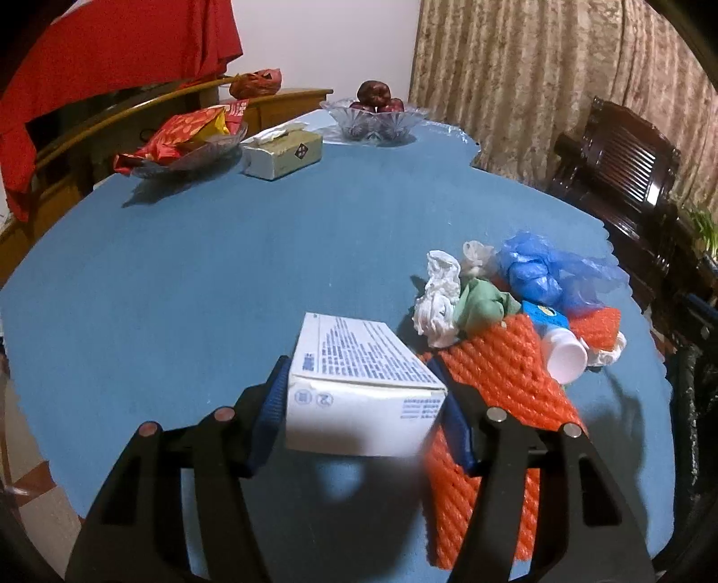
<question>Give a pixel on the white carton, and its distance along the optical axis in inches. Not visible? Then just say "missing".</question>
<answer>(x=365, y=380), 3.5 inches</answer>
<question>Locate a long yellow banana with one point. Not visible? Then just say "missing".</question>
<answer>missing</answer>
